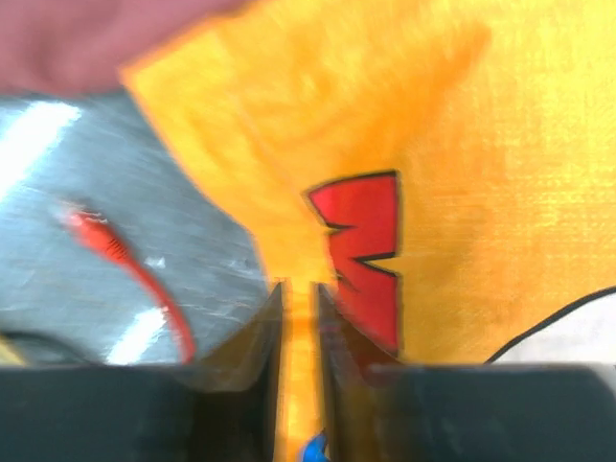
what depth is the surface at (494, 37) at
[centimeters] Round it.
Close to 14 centimeters.

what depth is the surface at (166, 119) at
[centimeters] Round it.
Close to 20 centimeters.

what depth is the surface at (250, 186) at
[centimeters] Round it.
Close to 22 centimeters.

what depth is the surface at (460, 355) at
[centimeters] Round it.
Close to 15 centimeters.

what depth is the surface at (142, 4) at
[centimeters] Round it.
Close to 19 centimeters.

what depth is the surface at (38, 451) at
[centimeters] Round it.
Close to 3 centimeters.

